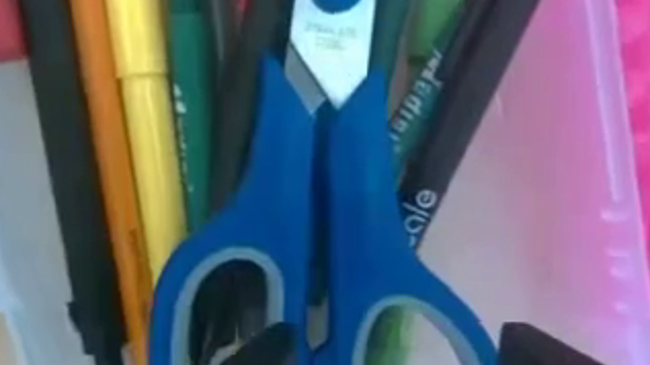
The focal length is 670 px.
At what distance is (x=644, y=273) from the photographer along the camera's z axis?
0.153 meters

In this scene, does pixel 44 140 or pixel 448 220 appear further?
pixel 448 220

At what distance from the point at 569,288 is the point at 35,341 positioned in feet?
0.429

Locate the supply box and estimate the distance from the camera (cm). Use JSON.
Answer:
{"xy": [540, 253], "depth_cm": 17.4}

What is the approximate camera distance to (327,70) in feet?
0.449

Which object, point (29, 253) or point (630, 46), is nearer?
point (29, 253)

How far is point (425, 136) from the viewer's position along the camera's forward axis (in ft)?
0.475

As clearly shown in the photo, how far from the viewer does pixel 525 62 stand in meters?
0.164

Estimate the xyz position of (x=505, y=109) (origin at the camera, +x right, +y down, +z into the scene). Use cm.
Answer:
(4.7, -1.9, 17.3)

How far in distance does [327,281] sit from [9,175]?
7.6 cm

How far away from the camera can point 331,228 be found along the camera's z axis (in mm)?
131

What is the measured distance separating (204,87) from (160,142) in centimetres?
1.4

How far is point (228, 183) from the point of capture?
13.3 centimetres

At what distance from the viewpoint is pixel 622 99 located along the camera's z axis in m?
0.150

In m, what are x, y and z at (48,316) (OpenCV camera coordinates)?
(-0.065, 0.031, 0.154)

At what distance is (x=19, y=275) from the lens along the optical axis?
0.152m

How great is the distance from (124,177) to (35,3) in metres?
0.039

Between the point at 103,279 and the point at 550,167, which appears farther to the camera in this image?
the point at 550,167
